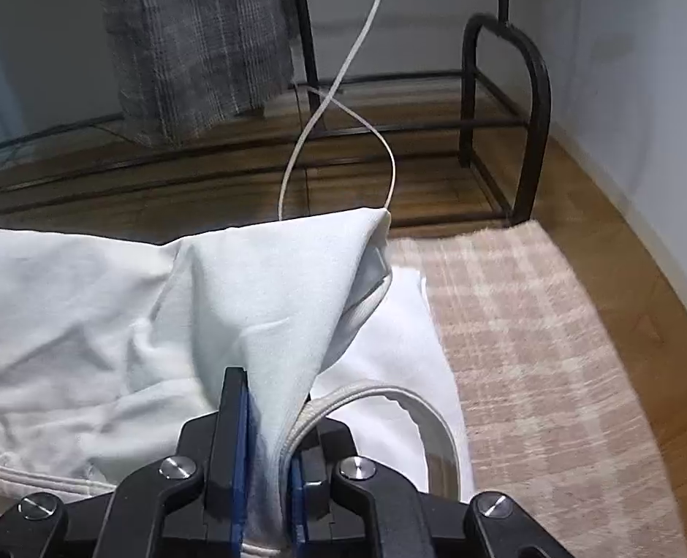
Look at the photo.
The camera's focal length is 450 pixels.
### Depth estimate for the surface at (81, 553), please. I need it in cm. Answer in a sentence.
Seen from the camera, the surface at (81, 553) lies at a depth of 5.6 cm.

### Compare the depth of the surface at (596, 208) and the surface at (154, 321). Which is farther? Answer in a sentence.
Of the surface at (596, 208) and the surface at (154, 321), the camera is farther from the surface at (596, 208).

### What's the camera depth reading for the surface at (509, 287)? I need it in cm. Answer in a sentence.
The range from the camera to the surface at (509, 287) is 33.6 cm.

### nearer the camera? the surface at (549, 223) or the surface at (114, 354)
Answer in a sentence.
Between the surface at (549, 223) and the surface at (114, 354), the one that comes first in depth is the surface at (114, 354).

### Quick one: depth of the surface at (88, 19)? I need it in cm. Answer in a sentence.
In this image, the depth of the surface at (88, 19) is roughly 96.7 cm.

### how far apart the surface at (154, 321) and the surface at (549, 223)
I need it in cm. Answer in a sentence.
The actual distance between the surface at (154, 321) and the surface at (549, 223) is close to 86.8 cm.

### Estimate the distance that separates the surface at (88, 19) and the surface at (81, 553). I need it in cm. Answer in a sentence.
distance from the surface at (88, 19) to the surface at (81, 553) is roughly 135.0 cm

